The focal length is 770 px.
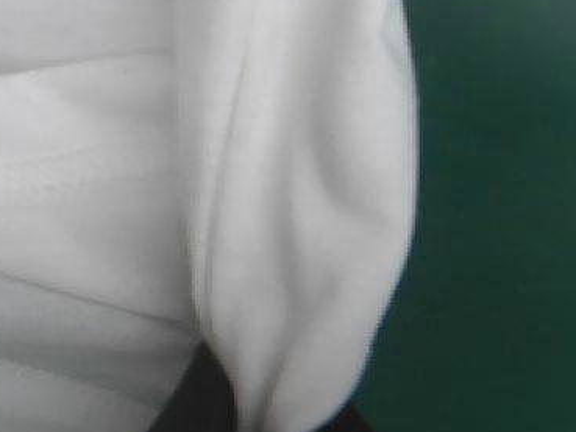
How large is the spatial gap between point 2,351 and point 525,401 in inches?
3.99

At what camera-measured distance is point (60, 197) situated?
0.133 meters

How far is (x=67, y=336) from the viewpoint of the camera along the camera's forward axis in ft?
0.481

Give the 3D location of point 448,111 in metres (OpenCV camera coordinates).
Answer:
(0.026, -0.017, 0.124)

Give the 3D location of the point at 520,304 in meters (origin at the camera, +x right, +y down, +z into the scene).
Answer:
(0.041, 0.016, 0.140)

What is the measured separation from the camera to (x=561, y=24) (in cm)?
11.7

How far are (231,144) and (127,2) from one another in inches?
1.09

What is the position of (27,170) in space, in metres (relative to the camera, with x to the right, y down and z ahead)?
(-0.045, -0.008, 0.131)

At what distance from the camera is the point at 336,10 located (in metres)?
0.115

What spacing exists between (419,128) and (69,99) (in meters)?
0.058

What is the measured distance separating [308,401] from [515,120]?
5.7 centimetres

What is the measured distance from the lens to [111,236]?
136 millimetres

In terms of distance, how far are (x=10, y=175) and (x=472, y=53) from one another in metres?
0.079

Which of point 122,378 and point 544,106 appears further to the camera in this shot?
point 122,378

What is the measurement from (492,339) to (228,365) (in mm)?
58

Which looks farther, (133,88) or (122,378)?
(122,378)

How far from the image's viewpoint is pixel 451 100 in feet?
0.405

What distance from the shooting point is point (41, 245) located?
5.33 inches

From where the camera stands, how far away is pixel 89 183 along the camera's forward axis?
132 mm

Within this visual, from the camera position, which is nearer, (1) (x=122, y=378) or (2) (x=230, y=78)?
(2) (x=230, y=78)

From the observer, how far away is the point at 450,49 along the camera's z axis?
0.393ft
